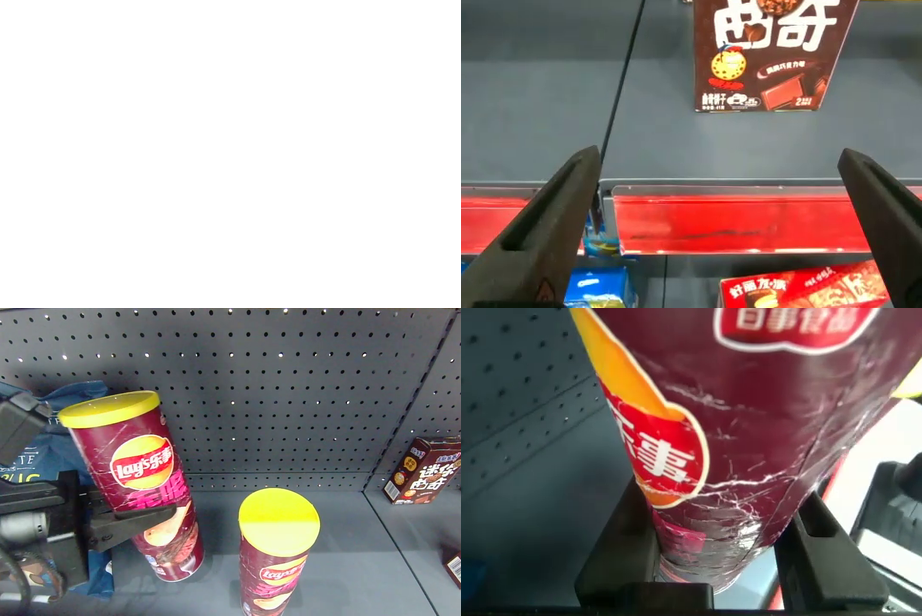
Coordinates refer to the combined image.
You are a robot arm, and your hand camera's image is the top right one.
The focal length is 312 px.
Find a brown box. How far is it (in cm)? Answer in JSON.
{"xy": [772, 48], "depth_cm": 18.9}
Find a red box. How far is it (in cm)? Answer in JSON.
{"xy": [805, 296], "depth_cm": 44.4}
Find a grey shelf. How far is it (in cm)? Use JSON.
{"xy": [509, 91], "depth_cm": 24.7}
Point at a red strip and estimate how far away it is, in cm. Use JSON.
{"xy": [729, 224], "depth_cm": 19.1}
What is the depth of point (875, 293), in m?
0.447
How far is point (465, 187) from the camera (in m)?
0.189
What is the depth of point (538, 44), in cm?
28.8
